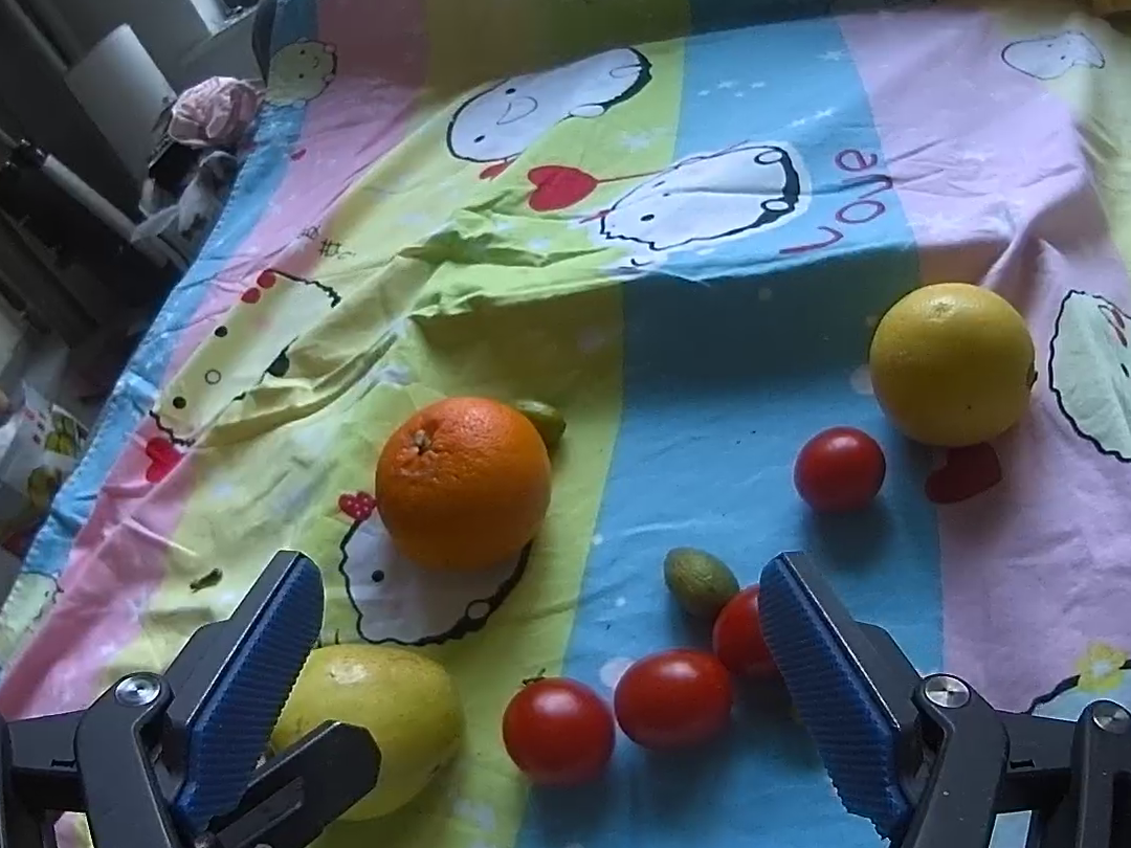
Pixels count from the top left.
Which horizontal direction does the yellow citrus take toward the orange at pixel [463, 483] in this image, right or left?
left
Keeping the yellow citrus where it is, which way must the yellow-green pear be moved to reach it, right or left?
right
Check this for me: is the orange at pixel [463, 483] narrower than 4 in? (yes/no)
Yes.
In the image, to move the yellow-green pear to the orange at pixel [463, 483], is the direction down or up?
up
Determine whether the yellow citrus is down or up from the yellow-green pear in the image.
up
